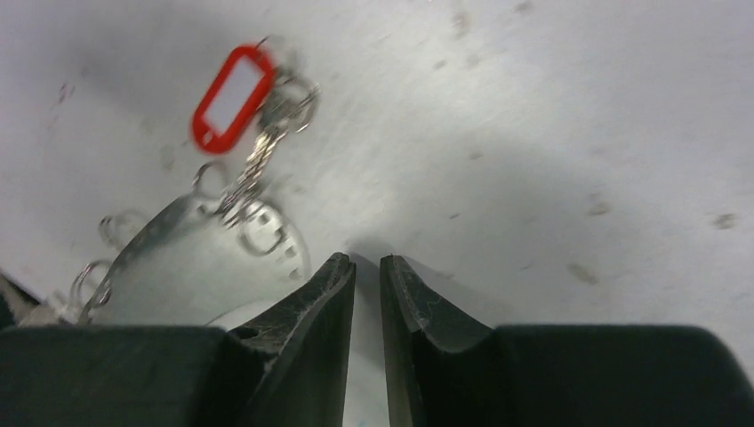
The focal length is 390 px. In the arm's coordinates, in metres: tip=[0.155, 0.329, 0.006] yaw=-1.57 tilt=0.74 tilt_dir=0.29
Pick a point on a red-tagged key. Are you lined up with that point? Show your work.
Red-tagged key: at (244, 80)
Spot straight below the gripper: (369, 257)
Gap right in the image ≈ -0.051 m
Gap up in the image ≈ 0.069 m
Image right, in the arm's axes = (cos(yaw), sin(yaw)) = (cos(-1.57), sin(-1.57)) = (0.001, -1.000)
Image up, in the arm's axes = (-sin(yaw), cos(yaw)) = (1.000, 0.001)
Move = gap right * image right + gap up * image up = -0.051 * (0.001, -1.000) + 0.069 * (1.000, 0.001) = (0.069, 0.051) m
New position = tip + move = (0.155, 0.329) + (0.069, 0.051) = (0.224, 0.380) m
Length of the move = sqrt(0.069^2 + 0.051^2) = 0.086 m
Lined up (within 0.02 m)? 0.086 >= 0.02, so no
